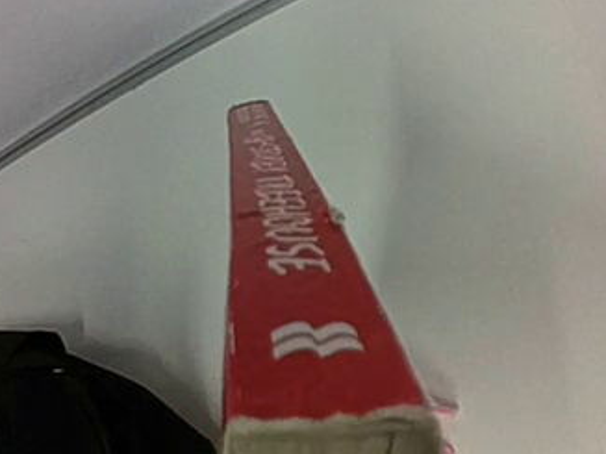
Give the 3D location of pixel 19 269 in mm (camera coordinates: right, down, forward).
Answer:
(-297, 47, 626)

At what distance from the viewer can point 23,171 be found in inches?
26.96

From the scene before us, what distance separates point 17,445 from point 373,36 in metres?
0.393

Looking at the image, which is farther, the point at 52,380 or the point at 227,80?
the point at 227,80

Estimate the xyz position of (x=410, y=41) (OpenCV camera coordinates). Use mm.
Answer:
(74, -128, 425)

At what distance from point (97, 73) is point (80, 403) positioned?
0.396 meters

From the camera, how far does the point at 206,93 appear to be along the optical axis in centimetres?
53.2

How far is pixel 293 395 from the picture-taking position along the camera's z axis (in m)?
0.062

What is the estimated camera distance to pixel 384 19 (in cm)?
44.5

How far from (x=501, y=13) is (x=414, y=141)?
10.4cm

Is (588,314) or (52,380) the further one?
(52,380)

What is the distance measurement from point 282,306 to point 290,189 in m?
0.055

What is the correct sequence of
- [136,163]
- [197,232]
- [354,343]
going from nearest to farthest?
[354,343] → [197,232] → [136,163]

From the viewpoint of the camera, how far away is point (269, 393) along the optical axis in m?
0.062

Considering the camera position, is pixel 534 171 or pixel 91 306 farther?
pixel 91 306

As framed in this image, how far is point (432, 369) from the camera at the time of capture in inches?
13.54

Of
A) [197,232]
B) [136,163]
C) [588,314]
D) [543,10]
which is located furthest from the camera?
[136,163]

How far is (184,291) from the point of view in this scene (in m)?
0.472

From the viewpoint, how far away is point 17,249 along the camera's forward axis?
0.638 meters

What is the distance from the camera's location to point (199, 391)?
0.435 meters

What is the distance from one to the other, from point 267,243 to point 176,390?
37.4 centimetres

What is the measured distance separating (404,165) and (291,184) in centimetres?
27.1

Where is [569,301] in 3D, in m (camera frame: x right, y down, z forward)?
(0.139, 0.040, 0.312)
